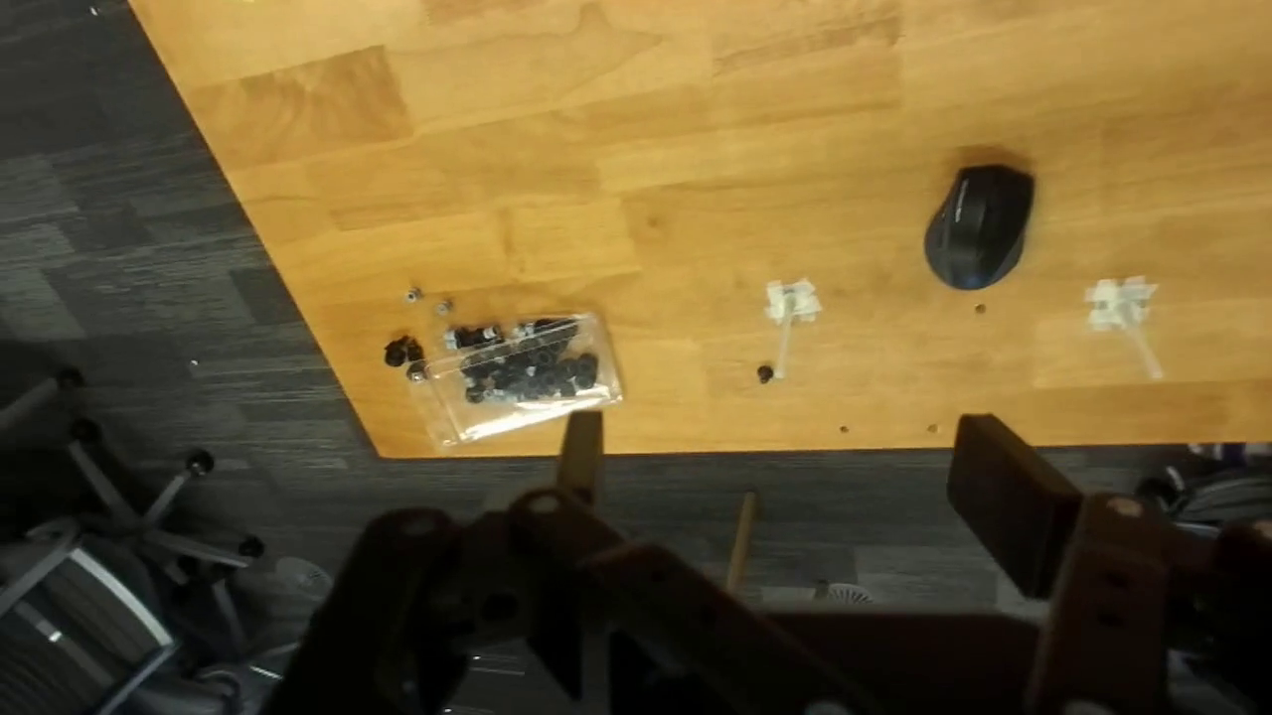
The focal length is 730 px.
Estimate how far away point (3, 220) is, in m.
1.962
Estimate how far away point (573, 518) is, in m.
0.114
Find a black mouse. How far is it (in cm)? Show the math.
Pixel: (974, 244)
Endpoints: (958, 288), (999, 165)
Size in pixels = √((999 - 958)² + (288 - 165)²) = 130 px
Physical size ≈ 9.5 cm
Distance from the camera = focal length × physical size / size in pixels = 730 × 9.5 / 130 = 53.3 cm
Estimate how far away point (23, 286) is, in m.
2.095
